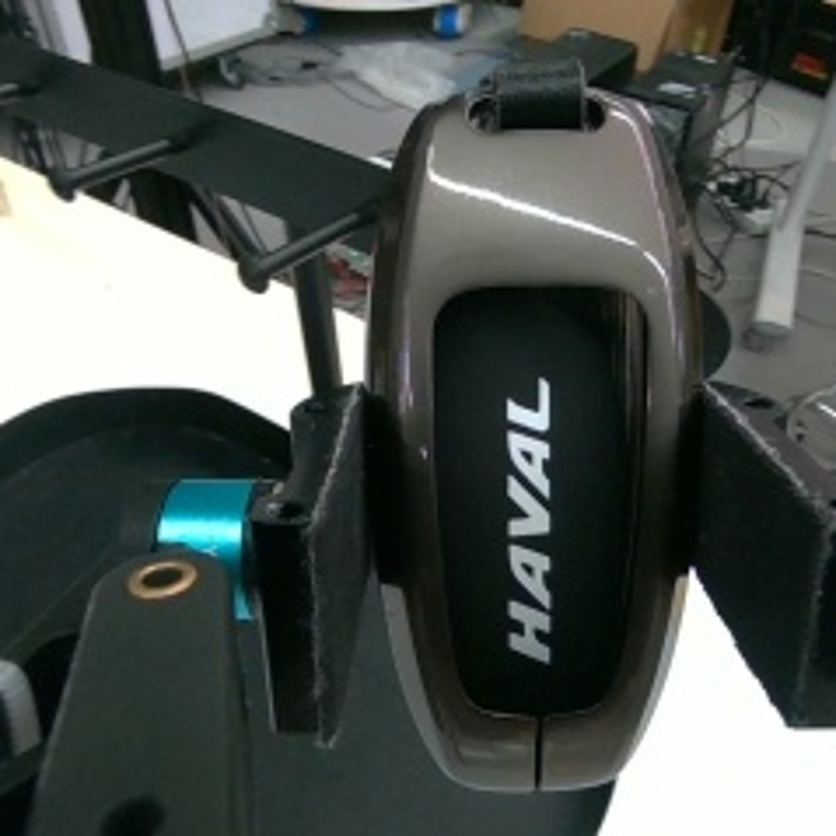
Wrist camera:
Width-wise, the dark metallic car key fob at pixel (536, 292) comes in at 3.8 centimetres.
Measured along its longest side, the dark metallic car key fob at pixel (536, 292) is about 10.1 centimetres.
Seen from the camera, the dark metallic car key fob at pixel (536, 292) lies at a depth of 9.1 centimetres.
